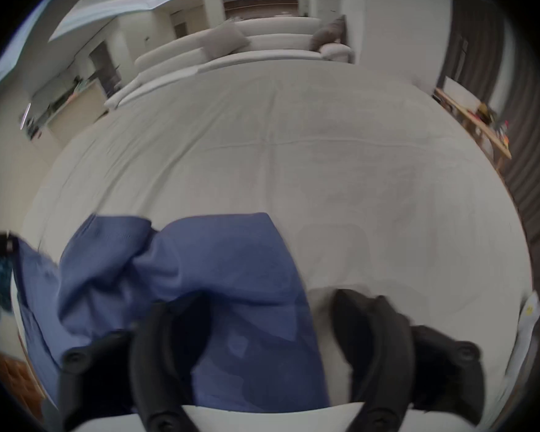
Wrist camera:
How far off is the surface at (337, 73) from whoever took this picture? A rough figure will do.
~326 mm
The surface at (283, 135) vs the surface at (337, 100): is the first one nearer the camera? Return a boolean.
true
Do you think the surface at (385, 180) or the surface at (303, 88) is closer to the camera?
the surface at (385, 180)
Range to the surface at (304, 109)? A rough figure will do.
~211 mm
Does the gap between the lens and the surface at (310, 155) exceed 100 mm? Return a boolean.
true
